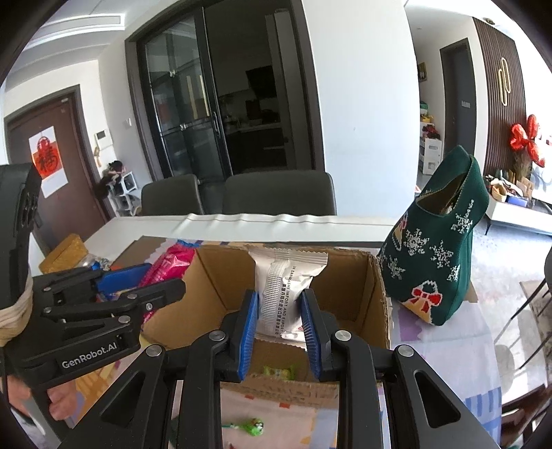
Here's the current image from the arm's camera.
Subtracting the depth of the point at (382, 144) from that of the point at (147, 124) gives 39.0 cm.
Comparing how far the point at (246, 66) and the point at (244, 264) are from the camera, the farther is the point at (246, 66).
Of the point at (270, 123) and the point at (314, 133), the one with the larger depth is the point at (270, 123).
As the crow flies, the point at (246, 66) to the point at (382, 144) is 283.1 cm.
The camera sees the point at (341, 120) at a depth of 104.4 cm.
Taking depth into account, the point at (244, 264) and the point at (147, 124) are 195.4 cm apart.
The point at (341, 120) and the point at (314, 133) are 18.0 cm apart.
